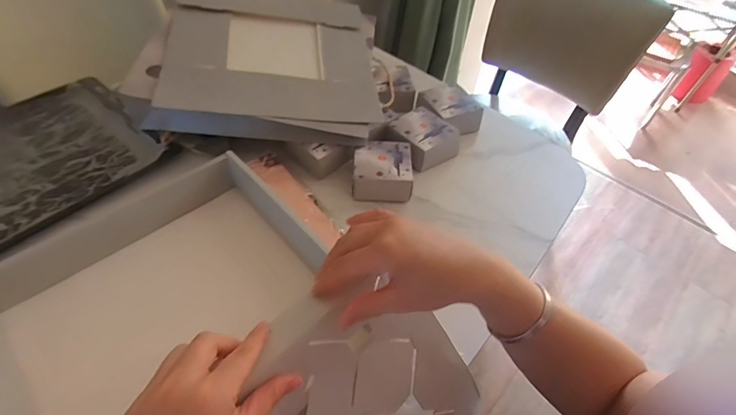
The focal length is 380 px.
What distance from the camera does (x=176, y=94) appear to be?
20.93 inches

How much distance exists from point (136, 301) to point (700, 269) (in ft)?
5.794

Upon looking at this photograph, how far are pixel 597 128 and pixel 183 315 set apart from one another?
1946mm

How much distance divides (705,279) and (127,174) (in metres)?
1.816

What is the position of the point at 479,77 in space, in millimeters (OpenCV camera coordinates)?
(492, -575, 1701)

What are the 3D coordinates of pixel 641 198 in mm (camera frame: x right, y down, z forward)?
(1058, -35, 1488)

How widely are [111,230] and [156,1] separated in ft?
2.363

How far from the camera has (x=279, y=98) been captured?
59.2 centimetres

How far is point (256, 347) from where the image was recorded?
29.1 cm

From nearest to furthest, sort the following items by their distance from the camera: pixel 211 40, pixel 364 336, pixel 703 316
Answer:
pixel 364 336
pixel 211 40
pixel 703 316

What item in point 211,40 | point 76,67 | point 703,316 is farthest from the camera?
point 703,316

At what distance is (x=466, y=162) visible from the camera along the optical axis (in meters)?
0.641

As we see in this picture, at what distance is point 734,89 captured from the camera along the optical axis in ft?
5.985

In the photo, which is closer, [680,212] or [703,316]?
[703,316]

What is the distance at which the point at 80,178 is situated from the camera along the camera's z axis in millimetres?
563

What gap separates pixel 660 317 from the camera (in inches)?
47.36

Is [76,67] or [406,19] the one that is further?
[406,19]

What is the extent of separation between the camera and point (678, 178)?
1.567 meters

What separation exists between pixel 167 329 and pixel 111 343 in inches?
2.56

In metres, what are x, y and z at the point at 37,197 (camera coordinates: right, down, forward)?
(-0.461, -0.014, 0.536)

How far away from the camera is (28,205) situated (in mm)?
528

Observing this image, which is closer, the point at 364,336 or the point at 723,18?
the point at 364,336

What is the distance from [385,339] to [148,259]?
360 mm
